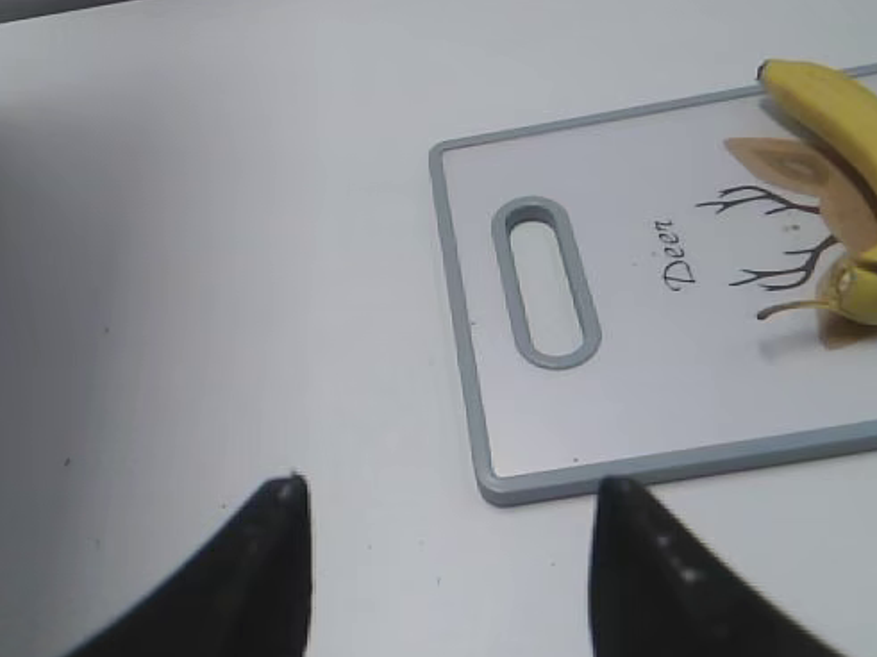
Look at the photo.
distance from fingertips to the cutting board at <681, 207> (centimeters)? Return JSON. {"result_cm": 35.5}
